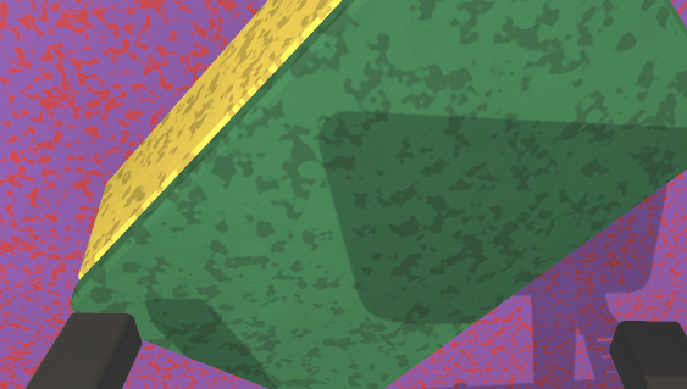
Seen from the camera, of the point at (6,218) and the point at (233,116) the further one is the point at (6,218).
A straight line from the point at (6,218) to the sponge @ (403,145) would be 10.3 centimeters long.
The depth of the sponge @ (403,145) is 9.9 centimeters.
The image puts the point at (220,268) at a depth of 11.0 centimeters.
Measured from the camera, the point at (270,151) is 9.6 centimeters away.
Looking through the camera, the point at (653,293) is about 20.0 centimeters away.
